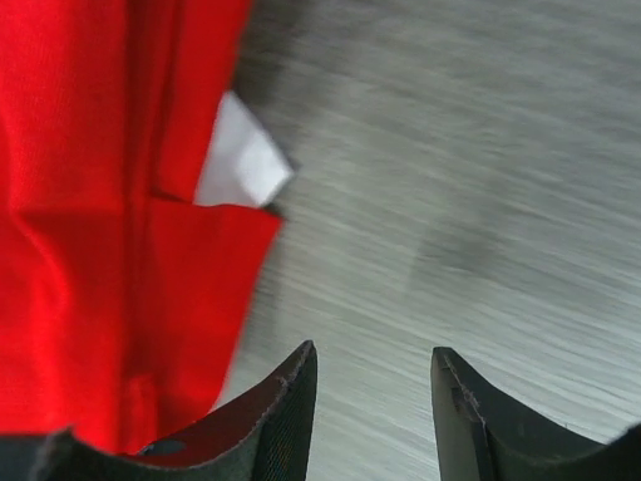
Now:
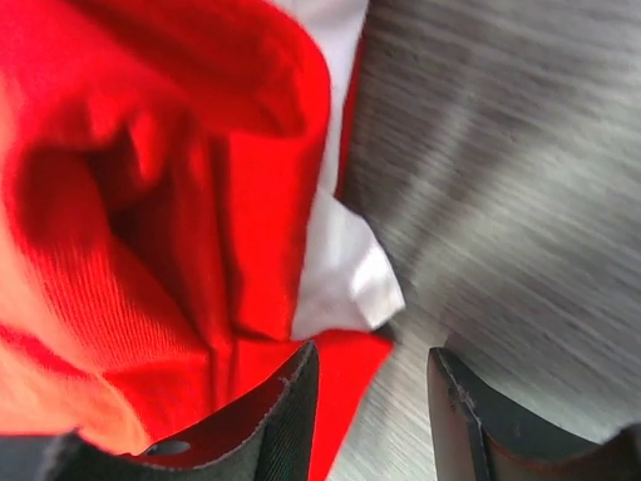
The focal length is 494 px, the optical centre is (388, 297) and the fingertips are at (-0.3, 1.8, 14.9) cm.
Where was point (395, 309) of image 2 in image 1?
[283, 184]
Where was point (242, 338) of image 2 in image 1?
[156, 198]
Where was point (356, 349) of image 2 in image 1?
[247, 225]
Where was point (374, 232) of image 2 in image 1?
[259, 120]
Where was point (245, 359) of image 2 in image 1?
[157, 219]
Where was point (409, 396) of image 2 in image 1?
[304, 270]
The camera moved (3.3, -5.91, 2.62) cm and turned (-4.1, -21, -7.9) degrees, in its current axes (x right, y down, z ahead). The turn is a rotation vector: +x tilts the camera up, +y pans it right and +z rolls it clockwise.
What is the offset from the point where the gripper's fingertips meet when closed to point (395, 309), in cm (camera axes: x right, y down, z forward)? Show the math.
Match in image 1: (283, 184)
Lens distortion: small
With the camera's turn undone = (283, 184) rotated by (4.1, 21, 7.9) degrees = (485, 145)
Disparity in y = 145 - 309 = -164 px
Pixels from centre = 145 - 297 = -152 px
Depth = (focal length * move down - pixels from centre * move ahead) / disparity = (494 * (-5.91) - (-152) * 2.62) / (-164) = (-2919.54 - (-398.24)) / (-164) = -2521.3 / (-164) = 15.4 cm
Right of the camera = (x - centre x) * depth / focal length = (395 - 388) * 15.4 / 494 = 0.2 cm
Down from the camera = (y - centre y) * depth / focal length = (309 - 297) * 15.4 / 494 = 0.4 cm
Offset = (right, down, depth) - fingertips = (0.2, 0.4, 15.4) - (-0.3, 1.8, 14.9) = (0.5, -1.4, 0.5) cm
Is that point where the fingertips would close? maybe
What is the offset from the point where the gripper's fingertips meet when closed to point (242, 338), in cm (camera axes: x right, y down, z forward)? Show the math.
Match in image 1: (156, 198)
Lens distortion: small
With the camera's turn undone = (156, 198) rotated by (4.1, 21, 7.9) degrees = (366, 154)
Disparity in y = 154 - 338 = -184 px
Pixels from centre = 154 - 297 = -143 px
Depth = (focal length * move down - pixels from centre * move ahead) / disparity = (494 * (-5.91) - (-143) * 2.62) / (-184) = (-2919.54 - (-374.66)) / (-184) = -2544.88 / (-184) = 13.8 cm
Right of the camera = (x - centre x) * depth / focal length = (242 - 388) * 13.8 / 494 = -4.1 cm
Down from the camera = (y - centre y) * depth / focal length = (338 - 297) * 13.8 / 494 = 1.1 cm
Offset = (right, down, depth) - fingertips = (-4.1, 1.1, 13.8) - (-0.3, 1.8, 14.9) = (-3.8, -0.7, -1.1) cm
Is that point where the fingertips would close? maybe
